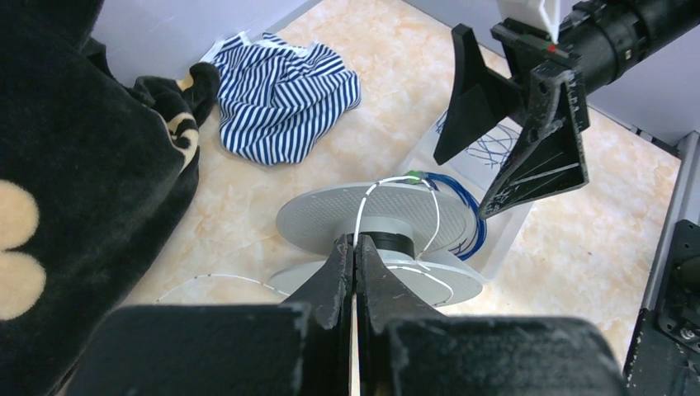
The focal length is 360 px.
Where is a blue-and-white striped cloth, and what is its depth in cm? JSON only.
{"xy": [290, 87], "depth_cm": 51.0}
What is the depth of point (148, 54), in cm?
49.1
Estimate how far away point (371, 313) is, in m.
0.072
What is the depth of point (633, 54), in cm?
24.5
